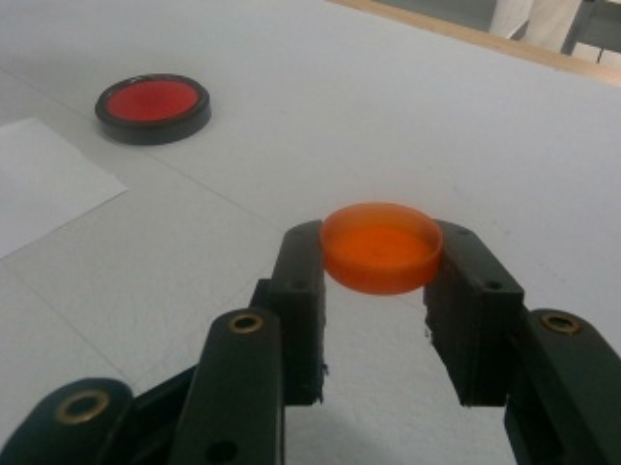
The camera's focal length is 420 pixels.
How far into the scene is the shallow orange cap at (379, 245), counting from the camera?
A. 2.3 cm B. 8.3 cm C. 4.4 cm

B. 8.3 cm

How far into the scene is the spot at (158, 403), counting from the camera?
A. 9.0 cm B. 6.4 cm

B. 6.4 cm

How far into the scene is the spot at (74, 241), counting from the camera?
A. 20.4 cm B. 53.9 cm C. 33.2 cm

A. 20.4 cm

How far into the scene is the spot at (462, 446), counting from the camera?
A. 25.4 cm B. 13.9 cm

B. 13.9 cm

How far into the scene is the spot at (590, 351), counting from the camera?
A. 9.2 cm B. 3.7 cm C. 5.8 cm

C. 5.8 cm

